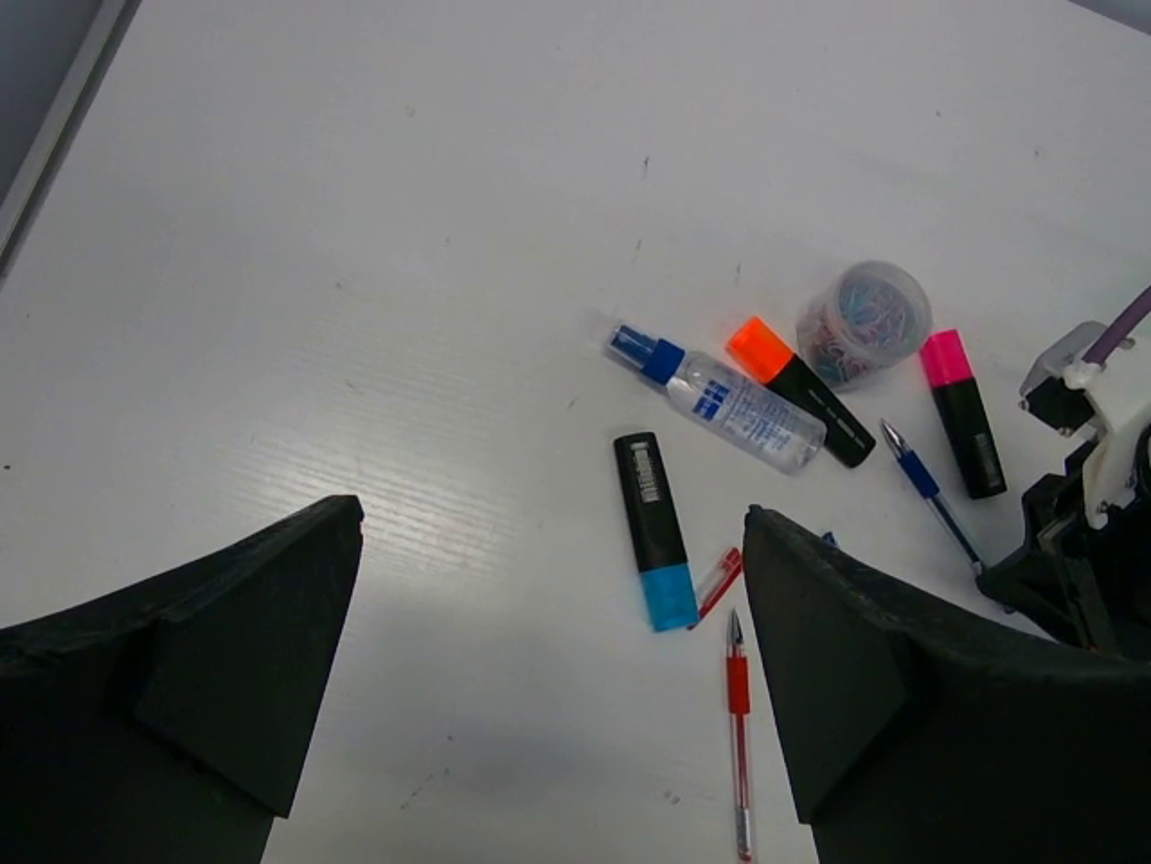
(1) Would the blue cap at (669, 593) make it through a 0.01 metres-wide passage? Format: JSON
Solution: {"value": false}
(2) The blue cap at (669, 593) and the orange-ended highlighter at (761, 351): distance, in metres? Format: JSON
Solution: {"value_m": 0.147}
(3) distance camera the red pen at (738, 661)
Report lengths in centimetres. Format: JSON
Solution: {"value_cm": 37.7}
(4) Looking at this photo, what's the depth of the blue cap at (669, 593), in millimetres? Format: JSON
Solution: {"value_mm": 365}
